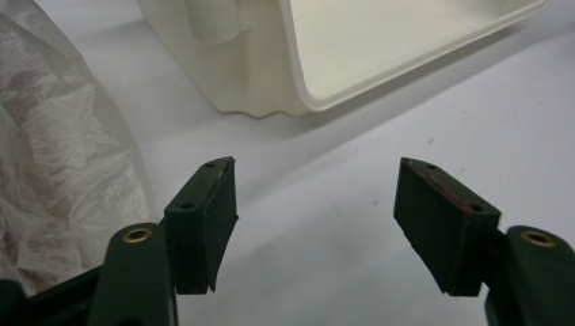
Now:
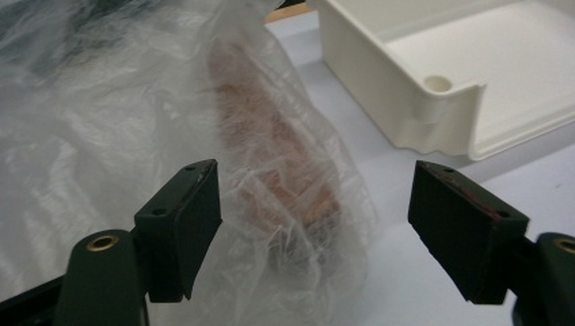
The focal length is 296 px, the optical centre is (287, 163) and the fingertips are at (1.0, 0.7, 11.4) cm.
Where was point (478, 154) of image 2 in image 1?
[316, 99]
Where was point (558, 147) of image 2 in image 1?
[427, 95]
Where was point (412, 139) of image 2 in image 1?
[232, 93]
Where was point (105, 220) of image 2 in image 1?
out of view
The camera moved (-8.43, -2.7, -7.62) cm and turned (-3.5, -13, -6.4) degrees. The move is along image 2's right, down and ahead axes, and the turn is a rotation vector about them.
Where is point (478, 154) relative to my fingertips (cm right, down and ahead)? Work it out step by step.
Match in image 1: (316, 99)
Lens distortion: small
With the camera's turn undone = (316, 99) rotated by (3.5, 13, 6.4) degrees = (396, 84)
Disparity in x = 396 - 478 = -82 px
Pixels from centre = 396 - 287 = 109 px
Depth = (focal length * move right - pixels from centre * move ahead) / disparity = (296 * (-8.43) - 109 * (-7.62)) / (-82) = (-2495.28 - (-830.58)) / (-82) = -1664.7 / (-82) = 20.3 cm
Right of the camera = (x - centre x) * depth / focal length = (478 - 287) * 20.3 / 296 = 13.1 cm
Down from the camera = (y - centre y) * depth / focal length = (154 - 163) * 20.3 / 296 = -0.6 cm
Offset = (right, down, depth) - fingertips = (13.1, -0.6, 20.3) - (1.0, 0.7, 11.4) = (12.1, -1.3, 8.9) cm
If I closed now, would that point be between the fingertips? no
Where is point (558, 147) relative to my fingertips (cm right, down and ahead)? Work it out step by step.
Match in image 1: (427, 95)
Lens distortion: small
With the camera's turn undone = (427, 95) rotated by (3.5, 13, 6.4) degrees = (534, 86)
Disparity in y = 86 - 147 = -61 px
Pixels from centre = 86 - 163 = -77 px
Depth = (focal length * move down - pixels from centre * move ahead) / disparity = (296 * (-2.7) - (-77) * (-7.62)) / (-61) = (-799.2 - 586.74) / (-61) = -1385.94 / (-61) = 22.7 cm
Right of the camera ≈ 21.0 cm
Down from the camera ≈ -1.2 cm
Offset = (right, down, depth) - fingertips = (21.0, -1.2, 22.7) - (1.0, 0.7, 11.4) = (20.0, -1.9, 11.3) cm
If I closed now, would that point be between the fingertips? no
